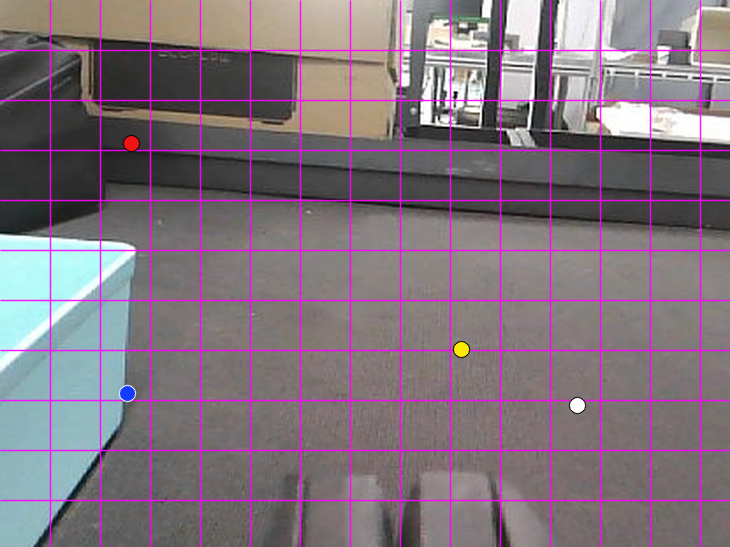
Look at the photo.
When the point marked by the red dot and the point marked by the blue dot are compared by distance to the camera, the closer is the point marked by the blue dot.
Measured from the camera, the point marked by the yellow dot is 63 cm away.
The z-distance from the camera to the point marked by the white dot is 55 cm.
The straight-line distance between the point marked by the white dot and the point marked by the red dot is 71 cm.
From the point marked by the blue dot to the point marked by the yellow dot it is 23 cm.
